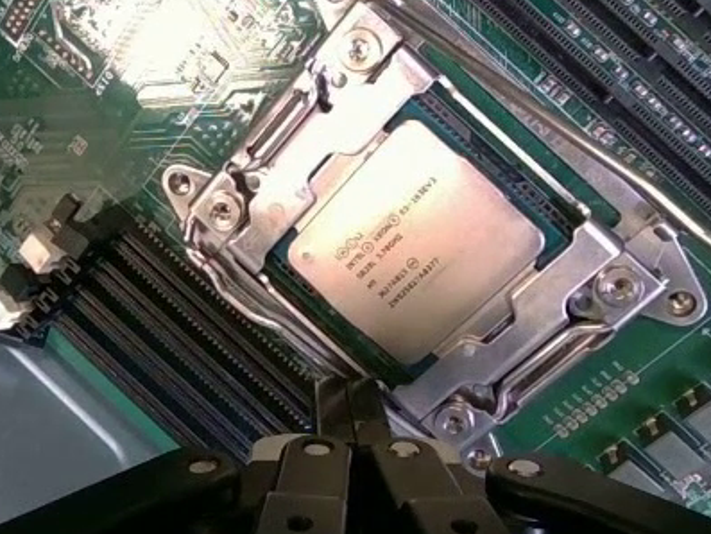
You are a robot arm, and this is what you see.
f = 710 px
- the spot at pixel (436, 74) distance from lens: 138 mm
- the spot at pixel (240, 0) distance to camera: 144 mm
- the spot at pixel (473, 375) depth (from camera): 156 mm
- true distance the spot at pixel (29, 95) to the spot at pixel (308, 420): 103 mm
